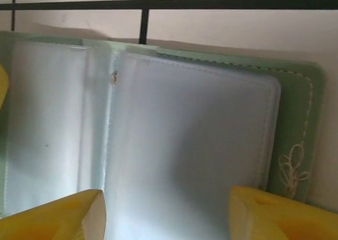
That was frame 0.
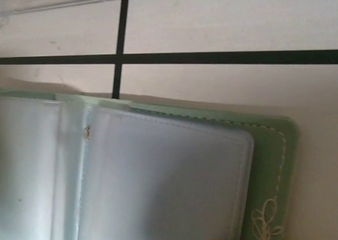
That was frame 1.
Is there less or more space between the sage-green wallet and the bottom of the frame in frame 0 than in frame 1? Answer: More
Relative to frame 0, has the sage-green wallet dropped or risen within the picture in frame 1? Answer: Dropped
